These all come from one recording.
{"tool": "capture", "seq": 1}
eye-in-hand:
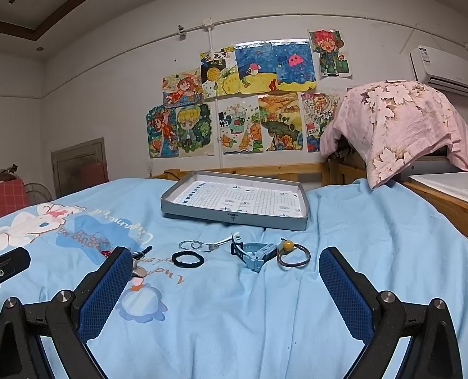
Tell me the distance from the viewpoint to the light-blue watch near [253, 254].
14.5 inches
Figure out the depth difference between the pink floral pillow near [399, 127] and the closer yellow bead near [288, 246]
5.3 inches
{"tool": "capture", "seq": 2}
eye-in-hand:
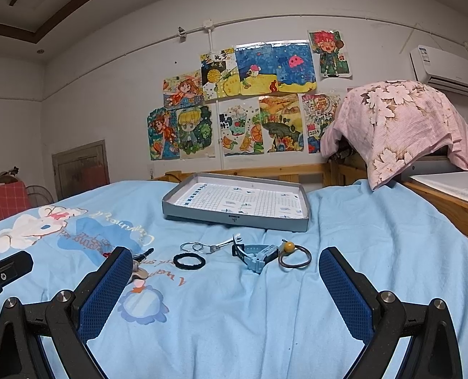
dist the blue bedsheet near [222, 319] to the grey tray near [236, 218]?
10.9 inches
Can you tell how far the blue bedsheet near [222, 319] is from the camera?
8.6 inches
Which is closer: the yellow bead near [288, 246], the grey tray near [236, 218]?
The yellow bead
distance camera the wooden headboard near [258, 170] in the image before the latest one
53.4 inches
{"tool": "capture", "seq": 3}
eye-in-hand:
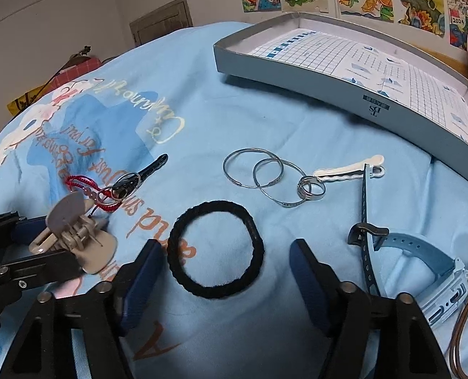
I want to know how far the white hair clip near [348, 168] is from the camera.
5.8 inches
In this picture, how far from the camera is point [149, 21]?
55.9 inches
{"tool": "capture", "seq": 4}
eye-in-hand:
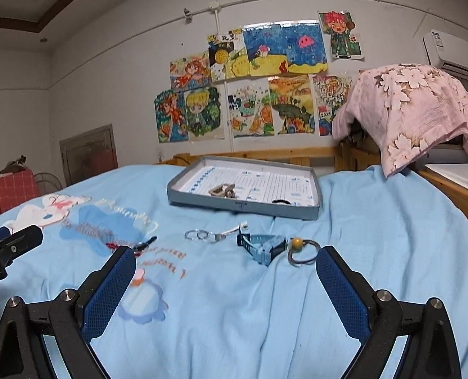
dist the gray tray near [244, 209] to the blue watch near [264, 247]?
6.0 inches
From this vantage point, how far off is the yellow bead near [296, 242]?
13.1 inches
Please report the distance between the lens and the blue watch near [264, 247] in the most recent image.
12.6 inches
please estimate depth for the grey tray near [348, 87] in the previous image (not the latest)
5.9 inches
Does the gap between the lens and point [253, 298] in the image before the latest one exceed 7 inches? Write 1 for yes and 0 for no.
0
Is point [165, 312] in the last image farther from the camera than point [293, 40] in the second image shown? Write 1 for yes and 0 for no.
0
